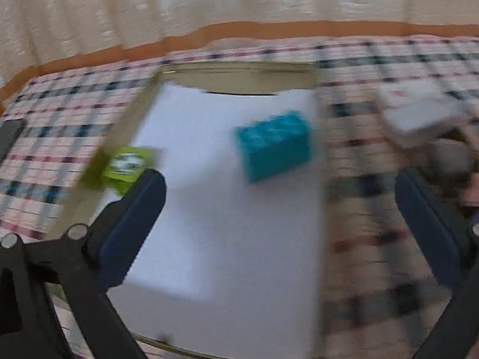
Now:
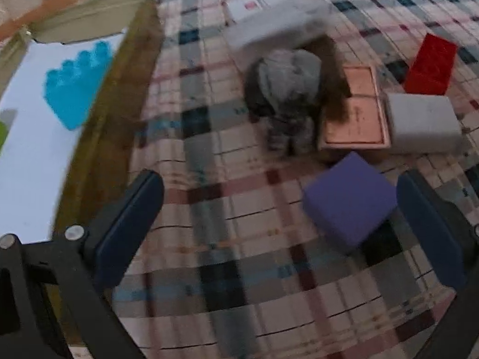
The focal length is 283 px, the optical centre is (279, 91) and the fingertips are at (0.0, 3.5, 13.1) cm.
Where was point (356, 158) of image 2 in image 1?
out of view
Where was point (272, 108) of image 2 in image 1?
[439, 179]
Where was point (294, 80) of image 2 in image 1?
[458, 163]
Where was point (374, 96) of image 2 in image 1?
out of view
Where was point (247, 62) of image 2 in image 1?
[412, 144]
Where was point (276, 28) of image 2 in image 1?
[431, 119]
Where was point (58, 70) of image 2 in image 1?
[251, 129]
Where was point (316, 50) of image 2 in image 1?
[457, 139]
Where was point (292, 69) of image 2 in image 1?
[457, 155]
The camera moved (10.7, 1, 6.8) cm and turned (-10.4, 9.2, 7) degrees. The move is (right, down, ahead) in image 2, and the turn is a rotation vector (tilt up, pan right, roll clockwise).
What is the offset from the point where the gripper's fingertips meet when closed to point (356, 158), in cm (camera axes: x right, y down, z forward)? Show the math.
In image 1: out of view, so can't triangulate
Estimated depth ~ 14.4 cm
Right of the camera ~ 4.1 cm
Down from the camera ~ 3.5 cm
Offset = (right, down, depth) - fingertips = (4.1, 3.5, 14.4) - (0.0, 3.5, 13.1) = (4.1, 0.0, 1.3) cm
Is that point where the fingertips would close? maybe
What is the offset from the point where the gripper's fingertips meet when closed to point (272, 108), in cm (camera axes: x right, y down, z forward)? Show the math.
In image 1: (439, 179)
Lens distortion: too large to triangulate
Estimated depth ~ 14.8 cm
Right of the camera = (x - centre x) * depth / focal length = (272 - 279) * 14.8 / 283 = -0.4 cm
Down from the camera = (y - centre y) * depth / focal length = (108 - 91) * 14.8 / 283 = 0.9 cm
Offset = (right, down, depth) - fingertips = (-0.4, 0.9, 14.8) - (0.0, 3.5, 13.1) = (-0.4, -2.6, 1.7) cm
Is that point where the fingertips would close? no
